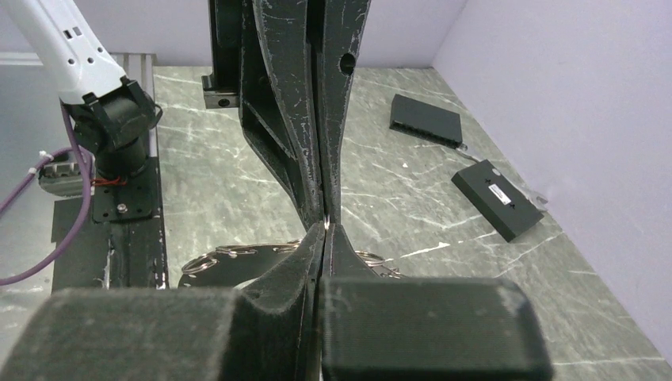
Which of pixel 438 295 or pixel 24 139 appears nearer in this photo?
pixel 438 295

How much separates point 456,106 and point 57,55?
778 mm

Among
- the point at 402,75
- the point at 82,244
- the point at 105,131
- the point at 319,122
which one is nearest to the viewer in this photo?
the point at 319,122

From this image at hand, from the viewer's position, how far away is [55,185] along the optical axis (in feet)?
1.54

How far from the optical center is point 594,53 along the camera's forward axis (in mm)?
605

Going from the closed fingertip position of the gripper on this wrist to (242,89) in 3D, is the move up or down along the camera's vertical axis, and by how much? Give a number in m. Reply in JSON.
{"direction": "up", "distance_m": 0.068}

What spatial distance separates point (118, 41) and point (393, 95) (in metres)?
0.58

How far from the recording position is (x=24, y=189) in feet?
1.51

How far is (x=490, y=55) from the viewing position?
31.60 inches

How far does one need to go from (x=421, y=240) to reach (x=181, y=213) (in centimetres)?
37.9

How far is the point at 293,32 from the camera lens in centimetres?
13.4

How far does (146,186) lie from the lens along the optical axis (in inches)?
19.67

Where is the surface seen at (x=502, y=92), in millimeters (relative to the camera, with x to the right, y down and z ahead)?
(368, -220, 783)

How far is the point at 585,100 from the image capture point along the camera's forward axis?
0.63m

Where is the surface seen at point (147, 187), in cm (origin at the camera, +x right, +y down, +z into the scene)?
(-28.4, -0.2, 49.9)

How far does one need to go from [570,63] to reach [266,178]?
60.4 cm

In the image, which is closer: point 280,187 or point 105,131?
point 105,131

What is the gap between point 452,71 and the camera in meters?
0.91

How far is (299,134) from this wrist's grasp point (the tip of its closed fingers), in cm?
4.4

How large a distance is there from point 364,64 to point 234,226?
59.1 cm

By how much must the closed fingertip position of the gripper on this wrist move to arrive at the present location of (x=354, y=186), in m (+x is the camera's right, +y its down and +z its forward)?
(0.028, -0.022, 0.465)

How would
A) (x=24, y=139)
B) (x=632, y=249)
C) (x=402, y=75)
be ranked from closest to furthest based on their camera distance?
(x=24, y=139), (x=632, y=249), (x=402, y=75)

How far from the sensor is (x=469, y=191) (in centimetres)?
66.0

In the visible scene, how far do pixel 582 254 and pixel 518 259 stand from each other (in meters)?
0.16

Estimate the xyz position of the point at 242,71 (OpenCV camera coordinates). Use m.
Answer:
(-0.047, -0.056, 0.163)

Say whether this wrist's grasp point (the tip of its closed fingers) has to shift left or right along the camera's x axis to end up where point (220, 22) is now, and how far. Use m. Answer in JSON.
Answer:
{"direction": "left", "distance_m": 0.047}

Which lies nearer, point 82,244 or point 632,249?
point 82,244
